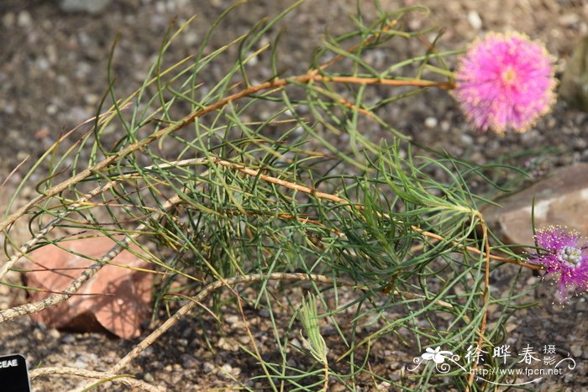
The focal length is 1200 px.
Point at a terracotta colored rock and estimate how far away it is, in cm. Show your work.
Location: (102, 284)
Edge pixels: (25, 267), (148, 305)
Size in the image = √((148 - 25)² + (305 - 267)²) = 129 px
Physical size ≈ 7.2 cm
Depth = focal length · physical size / size in the image = 1200 · 7.2 / 129 = 67.0 cm
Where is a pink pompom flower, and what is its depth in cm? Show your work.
Location: (505, 82)
Edge pixels: (462, 110), (549, 54)
Size in the image = √((549 - 462)² + (110 - 54)²) = 103 px
Physical size ≈ 4.0 cm
Depth = focal length · physical size / size in the image = 1200 · 4.0 / 103 = 46.6 cm
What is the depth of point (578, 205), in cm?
70.9
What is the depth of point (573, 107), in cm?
86.7
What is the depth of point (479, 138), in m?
0.86
